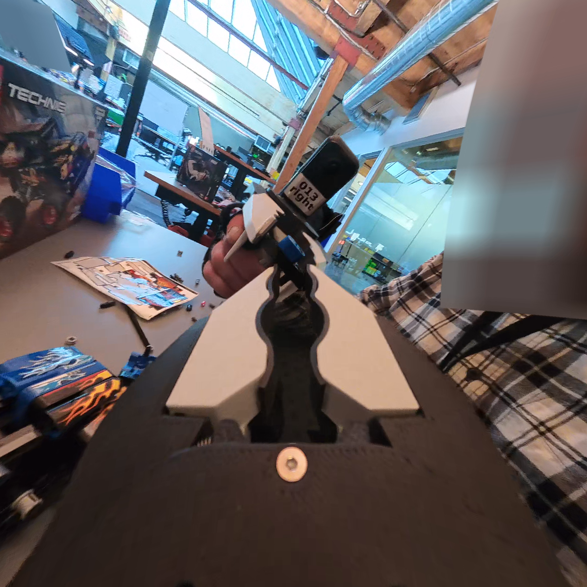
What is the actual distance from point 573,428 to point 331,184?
0.921 ft

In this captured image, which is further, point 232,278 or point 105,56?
point 105,56

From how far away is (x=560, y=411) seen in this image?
0.19 metres

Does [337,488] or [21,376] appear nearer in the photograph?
[337,488]

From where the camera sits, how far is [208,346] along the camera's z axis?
8.1 centimetres

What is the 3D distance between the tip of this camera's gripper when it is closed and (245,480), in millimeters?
117

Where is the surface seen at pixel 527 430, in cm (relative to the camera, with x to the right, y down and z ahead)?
(18.5, 10.8, 19.5)

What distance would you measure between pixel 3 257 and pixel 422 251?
126.48 inches

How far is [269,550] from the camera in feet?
0.13

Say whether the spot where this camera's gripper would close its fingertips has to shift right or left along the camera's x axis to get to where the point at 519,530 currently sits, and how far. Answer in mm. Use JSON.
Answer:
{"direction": "right", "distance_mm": 40}

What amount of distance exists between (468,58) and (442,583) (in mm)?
4499

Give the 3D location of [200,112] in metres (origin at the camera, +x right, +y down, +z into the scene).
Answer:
(-0.687, -1.341, 1.823)

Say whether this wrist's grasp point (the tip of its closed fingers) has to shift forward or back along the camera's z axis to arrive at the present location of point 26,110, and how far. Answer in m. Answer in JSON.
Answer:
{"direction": "forward", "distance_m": 0.075}

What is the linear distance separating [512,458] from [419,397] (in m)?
0.21

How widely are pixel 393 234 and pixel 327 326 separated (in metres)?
3.79

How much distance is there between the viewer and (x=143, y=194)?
135.08 inches

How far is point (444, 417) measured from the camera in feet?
0.20

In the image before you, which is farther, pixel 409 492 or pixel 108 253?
pixel 108 253

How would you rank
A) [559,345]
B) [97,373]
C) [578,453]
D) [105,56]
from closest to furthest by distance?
1. [97,373]
2. [578,453]
3. [559,345]
4. [105,56]

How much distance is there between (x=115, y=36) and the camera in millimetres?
4679

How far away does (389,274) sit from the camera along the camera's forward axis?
171.50 inches

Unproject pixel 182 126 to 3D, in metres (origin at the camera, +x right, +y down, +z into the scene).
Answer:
(-2.012, -3.016, 4.446)

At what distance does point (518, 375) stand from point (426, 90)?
186.45 inches

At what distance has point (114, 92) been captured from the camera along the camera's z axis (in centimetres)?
425.9

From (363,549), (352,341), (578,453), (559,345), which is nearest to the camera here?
(363,549)

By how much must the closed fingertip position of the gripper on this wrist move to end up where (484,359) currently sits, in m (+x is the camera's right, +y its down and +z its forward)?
(0.193, 0.083, 0.097)

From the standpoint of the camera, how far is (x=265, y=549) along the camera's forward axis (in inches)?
1.54
